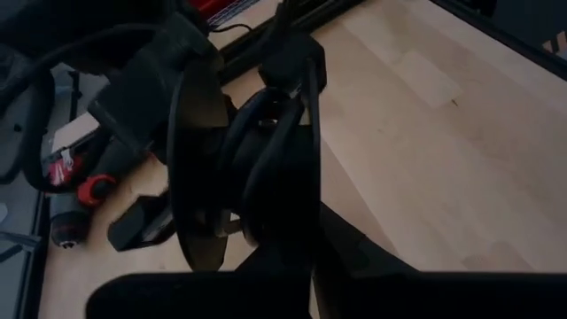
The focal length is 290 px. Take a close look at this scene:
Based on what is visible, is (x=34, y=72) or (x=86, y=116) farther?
(x=86, y=116)

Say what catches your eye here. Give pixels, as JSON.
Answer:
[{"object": "cord", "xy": [259, 170]}]

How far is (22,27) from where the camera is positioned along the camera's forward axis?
0.146 m

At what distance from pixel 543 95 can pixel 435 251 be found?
208mm

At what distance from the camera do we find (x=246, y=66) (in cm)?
49.5

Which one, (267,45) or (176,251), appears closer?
(176,251)

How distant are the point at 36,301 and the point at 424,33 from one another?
0.682 m

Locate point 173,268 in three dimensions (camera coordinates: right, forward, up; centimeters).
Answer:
(-14.4, 36.6, -13.6)

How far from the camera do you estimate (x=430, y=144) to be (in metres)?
0.322

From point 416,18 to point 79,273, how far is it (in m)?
0.626

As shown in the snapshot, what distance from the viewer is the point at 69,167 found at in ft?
1.508

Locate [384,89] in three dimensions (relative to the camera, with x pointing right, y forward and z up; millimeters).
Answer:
(132, 381, 96)

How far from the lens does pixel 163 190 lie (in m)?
0.455

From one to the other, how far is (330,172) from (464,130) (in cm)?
15.5

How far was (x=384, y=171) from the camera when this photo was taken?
32.6cm

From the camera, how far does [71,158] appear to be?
0.465 metres

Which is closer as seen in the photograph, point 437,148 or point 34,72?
point 34,72

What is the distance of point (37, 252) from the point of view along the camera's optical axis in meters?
0.449
